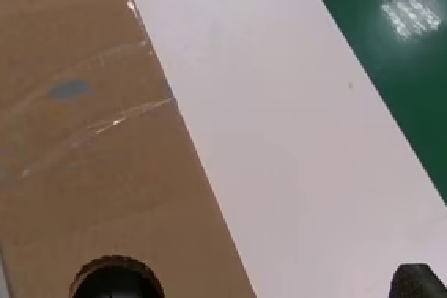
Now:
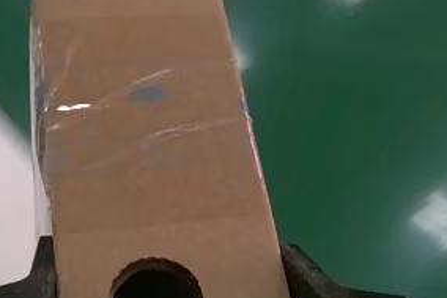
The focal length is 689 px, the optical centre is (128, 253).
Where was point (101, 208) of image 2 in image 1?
moved
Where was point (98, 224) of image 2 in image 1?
moved
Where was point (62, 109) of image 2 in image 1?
moved
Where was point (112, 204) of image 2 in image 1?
moved
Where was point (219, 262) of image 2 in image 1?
moved
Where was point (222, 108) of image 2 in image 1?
moved
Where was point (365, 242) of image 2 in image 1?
out of view
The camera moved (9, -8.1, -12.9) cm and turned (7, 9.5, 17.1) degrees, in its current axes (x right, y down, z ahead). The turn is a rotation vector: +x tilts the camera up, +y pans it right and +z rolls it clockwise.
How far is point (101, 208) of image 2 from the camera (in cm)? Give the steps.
Match in image 1: it moved, so can't triangulate
Depth ≈ 15.3 cm
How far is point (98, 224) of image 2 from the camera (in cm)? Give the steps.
Match in image 1: it moved, so can't triangulate
Depth ≈ 15.1 cm
